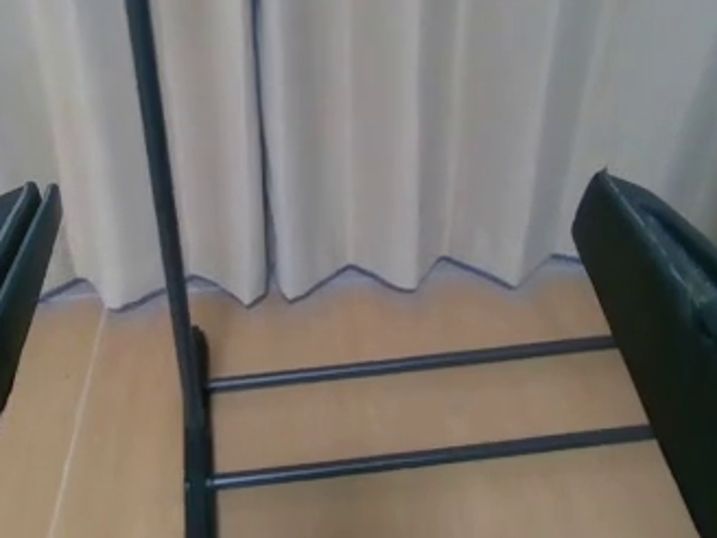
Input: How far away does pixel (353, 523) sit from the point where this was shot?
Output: 879 mm
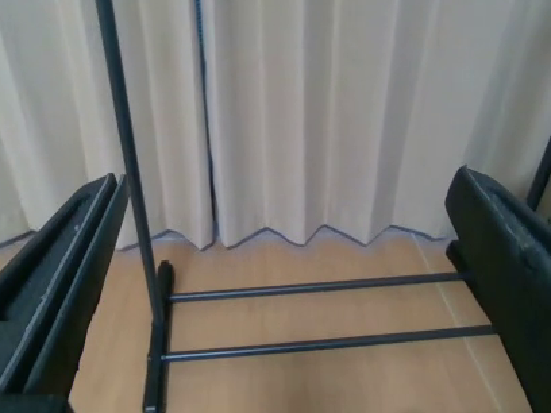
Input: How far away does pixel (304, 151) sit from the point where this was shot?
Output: 1009 mm
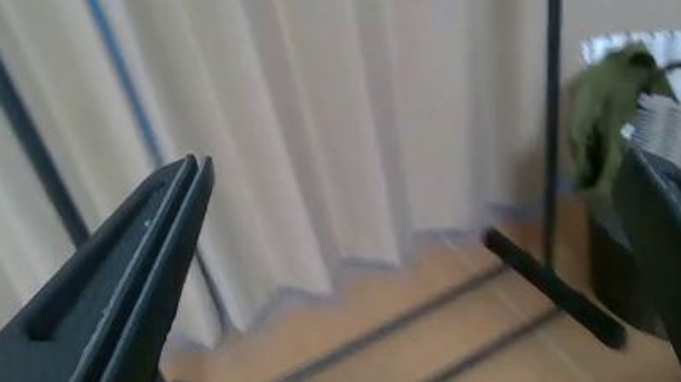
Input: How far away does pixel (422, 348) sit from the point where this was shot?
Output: 1068 mm
